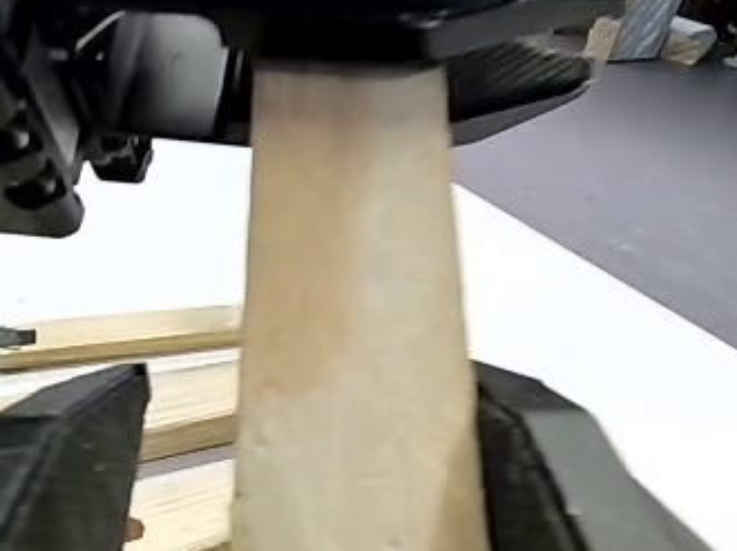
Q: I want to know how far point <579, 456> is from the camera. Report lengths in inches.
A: That's 2.8 in.
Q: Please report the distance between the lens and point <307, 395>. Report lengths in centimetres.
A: 8.4 cm from the camera.
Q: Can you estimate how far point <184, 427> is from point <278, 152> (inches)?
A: Just about 7.9 in.
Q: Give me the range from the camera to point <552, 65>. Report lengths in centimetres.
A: The camera is 13.1 cm from point <552, 65>.
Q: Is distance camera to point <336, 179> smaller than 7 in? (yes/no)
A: Yes.
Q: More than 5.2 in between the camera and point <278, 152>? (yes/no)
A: No.
